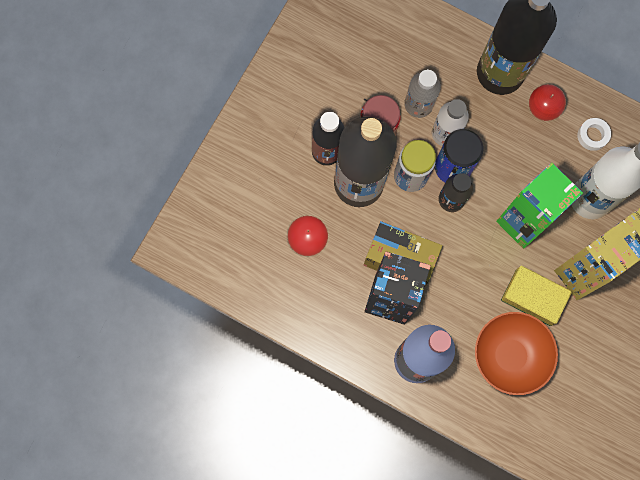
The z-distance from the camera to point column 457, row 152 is 1.72 m.
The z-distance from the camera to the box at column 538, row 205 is 1.61 m.
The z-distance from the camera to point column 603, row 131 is 1.85 m.
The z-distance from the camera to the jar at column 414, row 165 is 1.71 m.
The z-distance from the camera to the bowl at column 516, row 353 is 1.77 m.
